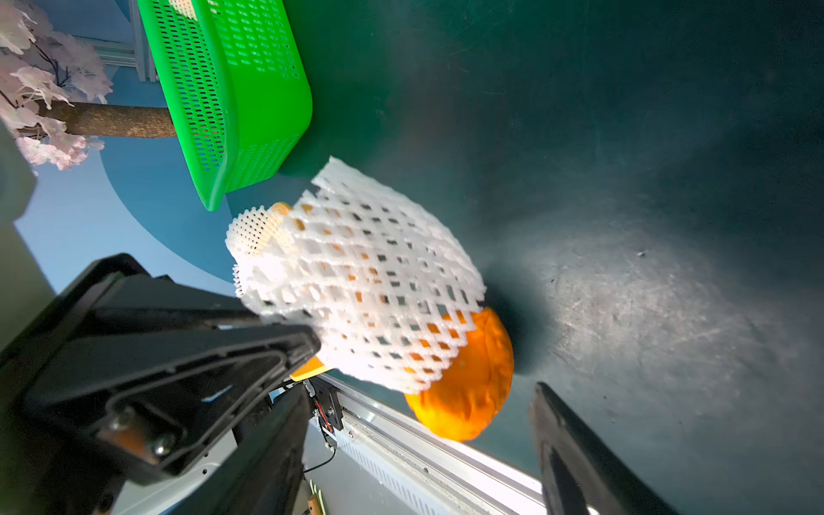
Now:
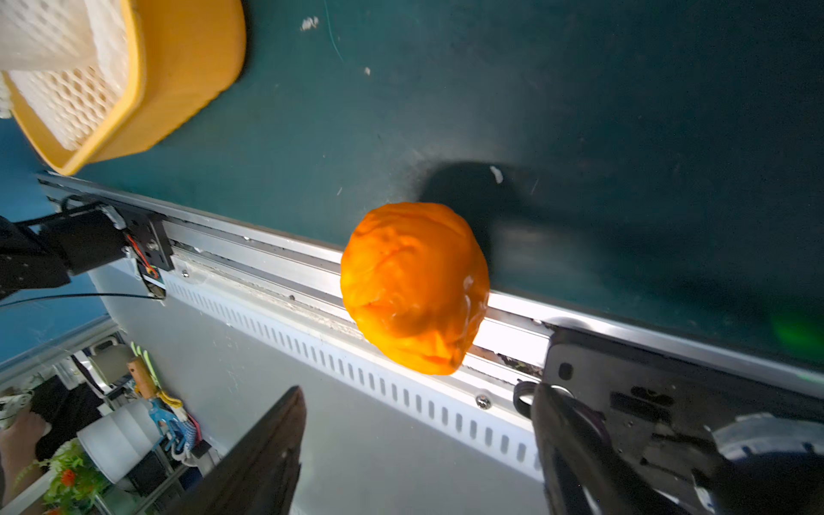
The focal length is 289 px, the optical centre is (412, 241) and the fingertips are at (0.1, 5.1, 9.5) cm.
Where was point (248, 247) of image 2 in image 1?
[394, 424]
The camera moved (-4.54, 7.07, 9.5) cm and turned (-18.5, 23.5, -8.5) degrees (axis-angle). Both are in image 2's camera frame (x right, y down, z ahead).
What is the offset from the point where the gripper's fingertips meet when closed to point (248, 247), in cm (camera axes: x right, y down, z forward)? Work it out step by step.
Match in image 1: (394, 424)
Lens distortion: small, but non-square pixels can throw off triangulation
Depth by eye ≈ 26.5 cm
Right of the camera = (x − centre x) × depth / focal length = (248 − 412) × 26.5 / 289 = -15.0 cm
Down from the camera = (y − centre y) × depth / focal length = (247 − 241) × 26.5 / 289 = 0.6 cm
Offset = (right, down, depth) − fingertips = (-15.0, 0.6, 26.5) − (0.1, 5.1, 9.5) = (-15.1, -4.5, 17.0) cm
Is that point where the fingertips would close? no
